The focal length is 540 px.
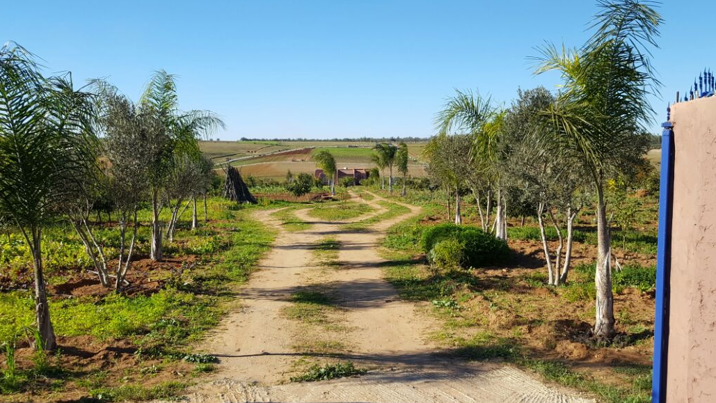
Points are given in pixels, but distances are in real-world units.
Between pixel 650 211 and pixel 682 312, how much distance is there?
26242 millimetres

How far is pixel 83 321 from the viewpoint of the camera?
9673mm

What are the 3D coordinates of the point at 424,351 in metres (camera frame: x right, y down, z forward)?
(1.03, 2.36, 8.46)

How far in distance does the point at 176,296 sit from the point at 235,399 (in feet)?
18.8

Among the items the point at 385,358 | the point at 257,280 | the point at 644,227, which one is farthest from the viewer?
the point at 644,227

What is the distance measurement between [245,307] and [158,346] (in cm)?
283

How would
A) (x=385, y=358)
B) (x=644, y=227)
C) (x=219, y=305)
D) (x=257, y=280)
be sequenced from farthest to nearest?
(x=644, y=227)
(x=257, y=280)
(x=219, y=305)
(x=385, y=358)

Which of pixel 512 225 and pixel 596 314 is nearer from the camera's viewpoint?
pixel 596 314

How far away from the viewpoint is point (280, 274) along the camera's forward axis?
48.3 ft

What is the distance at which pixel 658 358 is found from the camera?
4.88 meters

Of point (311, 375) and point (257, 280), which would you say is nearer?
point (311, 375)

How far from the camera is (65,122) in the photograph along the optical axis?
764cm

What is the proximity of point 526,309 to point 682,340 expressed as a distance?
19.9ft

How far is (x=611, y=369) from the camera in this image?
719 centimetres

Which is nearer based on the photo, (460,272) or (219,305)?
(219,305)

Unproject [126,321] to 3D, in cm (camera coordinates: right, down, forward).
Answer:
(-405, 209, 948)

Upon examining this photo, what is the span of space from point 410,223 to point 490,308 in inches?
648

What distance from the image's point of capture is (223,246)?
63.4 feet

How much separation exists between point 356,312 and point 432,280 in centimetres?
325

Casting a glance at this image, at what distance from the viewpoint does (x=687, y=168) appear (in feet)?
15.1

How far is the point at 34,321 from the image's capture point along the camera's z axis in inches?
375

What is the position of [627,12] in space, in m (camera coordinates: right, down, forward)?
(3.75, -2.62, 7.64)

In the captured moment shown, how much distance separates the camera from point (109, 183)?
11.1m
